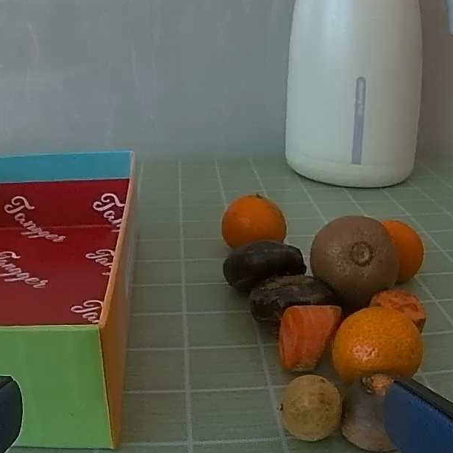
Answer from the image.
Edge to edge, the brown kiwi seen at (354, 260) spans 45 mm.
Checking the brown kiwi seen at (354, 260) against the white thermos jug, the one with less depth is the brown kiwi.
Measured point to point, the brown kiwi seen at (354, 260) and the white thermos jug seen at (354, 52) are 254 mm apart.
